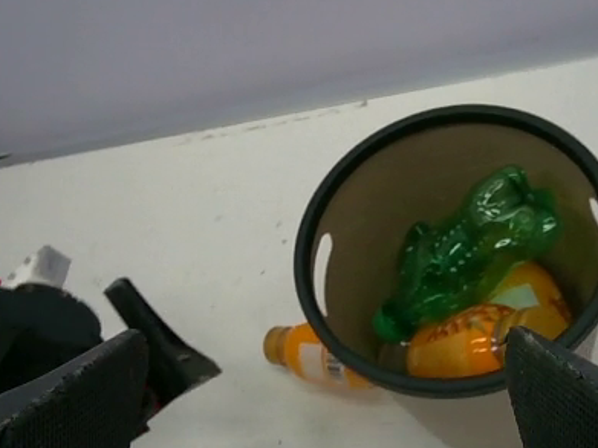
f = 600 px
distance from camera to the green bottle at 464,248? [cm]
Answer: 38 centimeters
Okay, the bin at 357,204 versus the surface at 0,165: which one's closer to the camera?
Answer: the bin at 357,204
Nearer to camera: the surface at 217,198, or the surface at 22,378?
Answer: the surface at 22,378
How far into the scene is the surface at 288,413, counting from the camera? [cm]
Answer: 60 centimeters
Which is farther out, the surface at 448,164 or the surface at 357,390?
Answer: the surface at 357,390
How far off is the surface at 309,28 from whoever took this picture? [cm]
Answer: 76 centimeters
In three-dimensional space, how far apart are the bin at 357,204 and the green bottle at 464,248? [cm]
Answer: 8 centimeters
